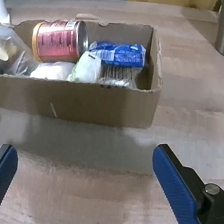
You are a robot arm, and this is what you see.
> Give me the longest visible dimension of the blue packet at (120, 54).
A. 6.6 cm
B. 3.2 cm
A
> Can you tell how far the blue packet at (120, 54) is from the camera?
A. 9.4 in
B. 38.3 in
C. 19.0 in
A
